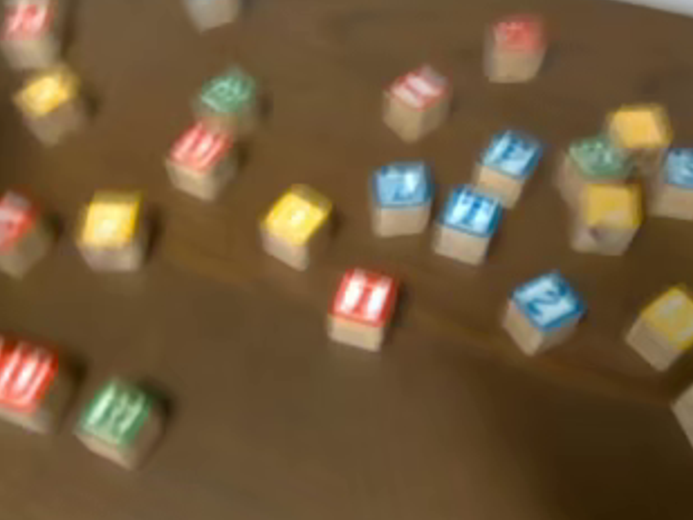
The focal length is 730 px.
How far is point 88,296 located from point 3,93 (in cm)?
19.7

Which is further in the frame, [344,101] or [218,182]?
[344,101]

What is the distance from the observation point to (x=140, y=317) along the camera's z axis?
1.450 feet

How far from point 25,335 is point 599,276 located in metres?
0.356

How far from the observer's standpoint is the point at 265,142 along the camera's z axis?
0.516 m

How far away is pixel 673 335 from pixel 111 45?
1.474ft

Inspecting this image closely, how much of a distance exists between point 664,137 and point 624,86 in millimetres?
84

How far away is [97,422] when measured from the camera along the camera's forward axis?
377 millimetres

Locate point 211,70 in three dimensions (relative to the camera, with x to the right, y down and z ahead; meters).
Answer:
(-0.101, -0.142, 0.552)

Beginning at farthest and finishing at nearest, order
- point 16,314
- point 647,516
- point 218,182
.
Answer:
point 218,182 → point 16,314 → point 647,516

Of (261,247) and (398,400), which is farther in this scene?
(261,247)

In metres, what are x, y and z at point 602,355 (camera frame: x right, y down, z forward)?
(0.151, 0.057, 0.429)

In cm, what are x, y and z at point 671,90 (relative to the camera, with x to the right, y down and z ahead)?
(24.0, -12.4, 54.3)

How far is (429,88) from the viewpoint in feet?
1.637

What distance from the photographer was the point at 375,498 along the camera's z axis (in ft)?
1.262

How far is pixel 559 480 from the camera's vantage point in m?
0.389

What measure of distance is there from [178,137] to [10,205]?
0.124 meters

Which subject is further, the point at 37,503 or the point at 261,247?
the point at 261,247

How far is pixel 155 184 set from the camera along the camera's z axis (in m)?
0.495

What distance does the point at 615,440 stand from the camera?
1.317 feet

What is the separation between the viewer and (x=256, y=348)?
0.431m

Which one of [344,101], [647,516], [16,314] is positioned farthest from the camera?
[344,101]

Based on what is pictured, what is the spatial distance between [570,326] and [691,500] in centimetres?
11.2
